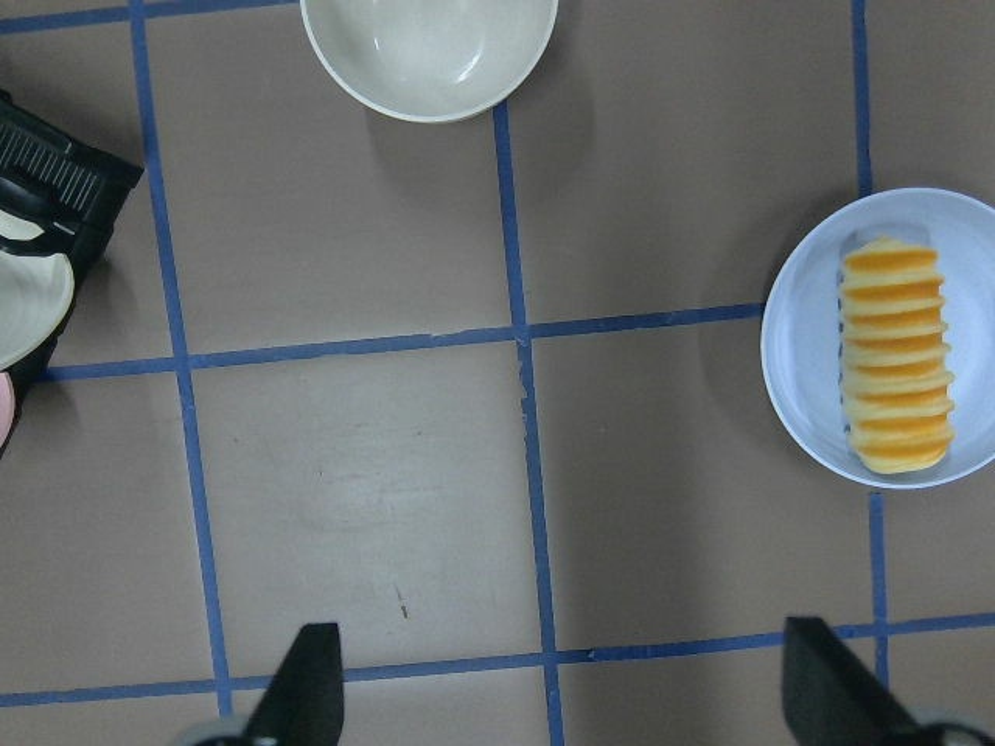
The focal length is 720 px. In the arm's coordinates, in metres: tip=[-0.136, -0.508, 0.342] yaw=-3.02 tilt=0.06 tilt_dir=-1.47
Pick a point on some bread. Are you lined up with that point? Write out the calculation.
Bread: at (896, 376)
Going straight down, the gripper lands at: (522, 429)
Error right in the picture ≈ 0.239 m
Error up in the picture ≈ 0.035 m
Picture right, in the arm's axes = (cos(yaw), sin(yaw)) = (cos(-3.02), sin(-3.02)) = (-0.993, -0.121)
Picture up, in the arm's axes = (-sin(yaw), cos(yaw)) = (0.121, -0.993)
Move = error right × picture right + error up × picture up = 0.239 × (-0.993, -0.121) + 0.035 × (0.121, -0.993) = (-0.233, -0.064) m
Goal = tip + move = (-0.136, -0.508) + (-0.233, -0.064) = (-0.369, -0.572) m
Distance to move = √((-0.233)² + (-0.064)²) = 0.242 m
Lined up (within 0.02 m)? 0.242 ≥ 0.02, so no
